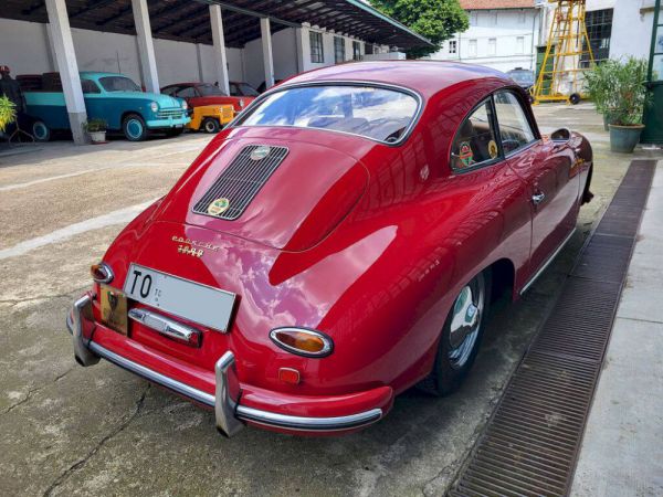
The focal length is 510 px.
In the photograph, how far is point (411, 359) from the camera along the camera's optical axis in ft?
6.41

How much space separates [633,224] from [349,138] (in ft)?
12.6

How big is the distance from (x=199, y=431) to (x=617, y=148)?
29.5 ft

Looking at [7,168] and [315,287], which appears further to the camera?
[7,168]

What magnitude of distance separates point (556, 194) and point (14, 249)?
4.76 m

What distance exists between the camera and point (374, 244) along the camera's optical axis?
204cm

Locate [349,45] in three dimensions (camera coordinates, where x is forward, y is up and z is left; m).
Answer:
(29.92, 12.01, -1.08)

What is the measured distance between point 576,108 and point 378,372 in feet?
67.5

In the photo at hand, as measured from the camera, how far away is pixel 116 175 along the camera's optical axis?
8.67 metres

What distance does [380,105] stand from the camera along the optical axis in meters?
2.64

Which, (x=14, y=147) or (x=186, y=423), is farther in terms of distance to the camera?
(x=14, y=147)

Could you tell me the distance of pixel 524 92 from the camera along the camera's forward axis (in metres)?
3.37

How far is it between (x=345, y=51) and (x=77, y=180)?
23844mm

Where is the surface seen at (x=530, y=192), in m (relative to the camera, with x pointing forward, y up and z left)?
(2.89, 0.32, -1.14)

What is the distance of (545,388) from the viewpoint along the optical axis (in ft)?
8.36

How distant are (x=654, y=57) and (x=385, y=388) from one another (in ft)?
31.3

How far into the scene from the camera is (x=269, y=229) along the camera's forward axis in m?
2.11

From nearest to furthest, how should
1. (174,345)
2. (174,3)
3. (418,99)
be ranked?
1. (174,345)
2. (418,99)
3. (174,3)

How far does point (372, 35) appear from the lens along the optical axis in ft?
103

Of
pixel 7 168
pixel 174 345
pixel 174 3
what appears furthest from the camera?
pixel 174 3

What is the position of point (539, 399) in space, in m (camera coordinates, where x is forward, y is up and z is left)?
(2.46, -0.74, -1.02)

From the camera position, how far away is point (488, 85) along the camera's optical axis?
292 cm

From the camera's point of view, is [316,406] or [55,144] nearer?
[316,406]
